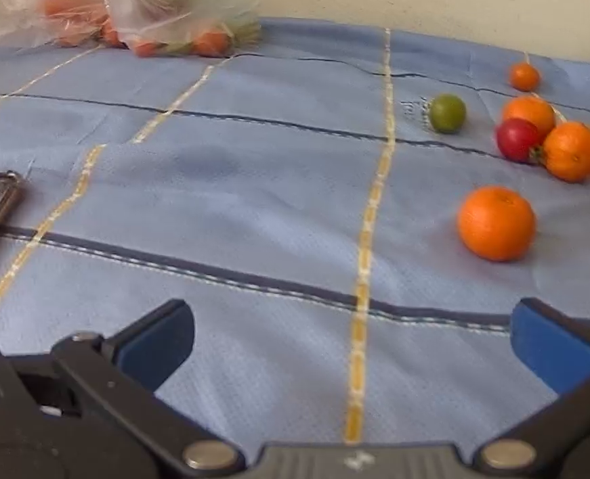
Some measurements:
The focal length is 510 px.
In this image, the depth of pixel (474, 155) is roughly 12.5 in.
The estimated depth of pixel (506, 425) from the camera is 6.3 in.
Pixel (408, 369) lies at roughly 7.2 in from the camera.
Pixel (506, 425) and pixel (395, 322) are 2.4 in apart.
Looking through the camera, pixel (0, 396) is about 2.9 in away.
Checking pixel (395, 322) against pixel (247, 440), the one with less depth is pixel (247, 440).
